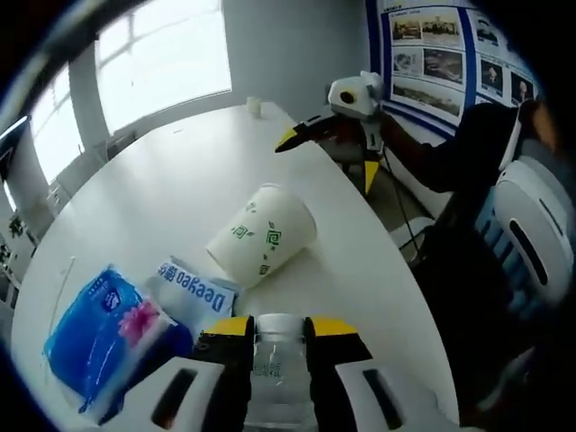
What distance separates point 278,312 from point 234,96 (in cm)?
218.5

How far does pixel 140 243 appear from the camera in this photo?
0.752ft

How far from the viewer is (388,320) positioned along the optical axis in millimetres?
141

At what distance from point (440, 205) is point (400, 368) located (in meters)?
1.556

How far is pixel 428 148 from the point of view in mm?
316

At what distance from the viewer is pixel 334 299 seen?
16.3cm

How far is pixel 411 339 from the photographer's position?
12.2cm

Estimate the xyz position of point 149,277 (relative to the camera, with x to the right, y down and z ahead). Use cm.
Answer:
(-14.4, 5.2, 16.0)

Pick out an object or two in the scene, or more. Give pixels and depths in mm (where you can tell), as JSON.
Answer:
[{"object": "counter", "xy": [180, 180], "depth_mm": 360}, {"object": "small clear plastic container", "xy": [274, 346]}, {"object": "thin white stick", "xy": [63, 288]}, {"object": "dark sleeve", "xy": [450, 162]}]

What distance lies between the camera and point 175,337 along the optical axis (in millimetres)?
117

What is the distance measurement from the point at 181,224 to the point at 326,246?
0.675 ft

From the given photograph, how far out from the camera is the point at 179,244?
225 millimetres

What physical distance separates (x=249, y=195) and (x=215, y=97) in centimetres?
203.8

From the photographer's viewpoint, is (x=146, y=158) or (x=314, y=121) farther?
(x=146, y=158)

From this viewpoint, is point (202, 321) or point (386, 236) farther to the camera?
point (386, 236)

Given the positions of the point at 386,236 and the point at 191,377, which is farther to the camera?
the point at 386,236

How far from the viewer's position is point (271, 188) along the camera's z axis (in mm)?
166

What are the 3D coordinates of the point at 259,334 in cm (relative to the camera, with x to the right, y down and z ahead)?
(-1.5, 6.0, 9.7)
